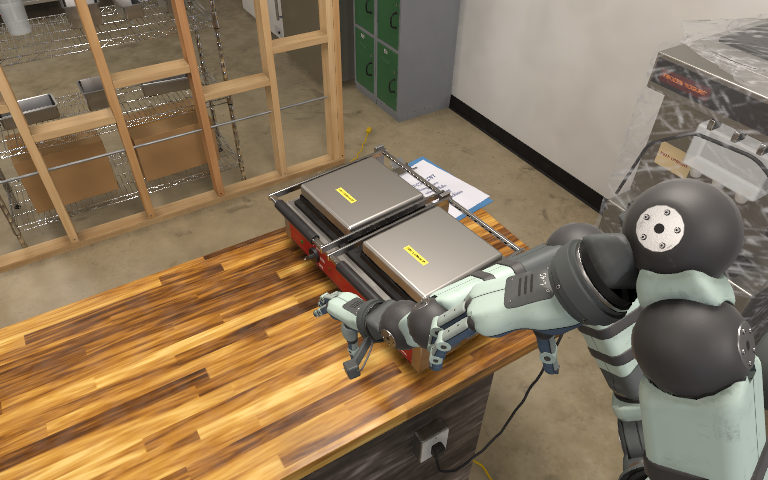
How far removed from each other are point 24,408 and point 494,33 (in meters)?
3.110

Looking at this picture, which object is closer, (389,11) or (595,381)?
(595,381)

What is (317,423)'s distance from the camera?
1161 millimetres

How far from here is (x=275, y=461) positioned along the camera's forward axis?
1098 millimetres

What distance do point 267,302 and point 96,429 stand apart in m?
0.456

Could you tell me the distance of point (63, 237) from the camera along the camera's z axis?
290.1 cm

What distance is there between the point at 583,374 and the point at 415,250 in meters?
1.439

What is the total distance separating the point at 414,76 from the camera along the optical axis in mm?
3745

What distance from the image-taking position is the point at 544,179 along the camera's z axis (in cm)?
341.8

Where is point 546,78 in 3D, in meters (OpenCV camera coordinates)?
(0.919, -0.913, 3.191)

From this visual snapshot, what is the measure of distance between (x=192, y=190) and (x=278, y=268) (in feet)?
6.563

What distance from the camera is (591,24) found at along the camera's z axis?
2813 mm

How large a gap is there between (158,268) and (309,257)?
1663mm

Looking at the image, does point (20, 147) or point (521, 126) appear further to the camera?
point (521, 126)

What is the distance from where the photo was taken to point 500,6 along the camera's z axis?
3.309 metres

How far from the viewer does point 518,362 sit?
2400mm

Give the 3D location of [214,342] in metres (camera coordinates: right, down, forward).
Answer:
(-0.394, 0.239, 1.313)

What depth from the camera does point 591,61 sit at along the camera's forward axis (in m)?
2.888

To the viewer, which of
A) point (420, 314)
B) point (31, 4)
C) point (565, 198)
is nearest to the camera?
point (420, 314)

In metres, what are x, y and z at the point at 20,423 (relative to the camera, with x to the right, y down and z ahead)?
(-0.742, 0.374, 1.151)

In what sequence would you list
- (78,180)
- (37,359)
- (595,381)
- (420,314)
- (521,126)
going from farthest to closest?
(521,126)
(78,180)
(595,381)
(37,359)
(420,314)

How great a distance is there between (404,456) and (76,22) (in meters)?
2.394

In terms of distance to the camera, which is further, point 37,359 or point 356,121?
point 356,121
